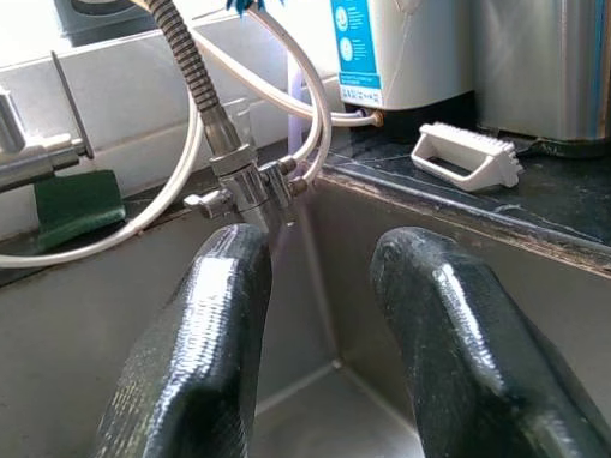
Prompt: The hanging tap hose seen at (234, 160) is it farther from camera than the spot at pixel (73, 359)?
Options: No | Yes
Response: No

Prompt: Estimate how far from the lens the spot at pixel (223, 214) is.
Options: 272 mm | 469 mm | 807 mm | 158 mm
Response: 272 mm

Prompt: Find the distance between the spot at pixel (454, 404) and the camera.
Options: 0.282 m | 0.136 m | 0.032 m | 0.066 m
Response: 0.066 m

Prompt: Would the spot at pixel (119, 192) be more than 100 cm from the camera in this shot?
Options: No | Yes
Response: No

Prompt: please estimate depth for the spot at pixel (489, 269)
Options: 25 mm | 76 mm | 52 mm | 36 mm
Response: 76 mm

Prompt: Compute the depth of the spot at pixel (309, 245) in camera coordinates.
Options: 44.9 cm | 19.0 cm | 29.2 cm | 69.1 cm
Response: 44.9 cm

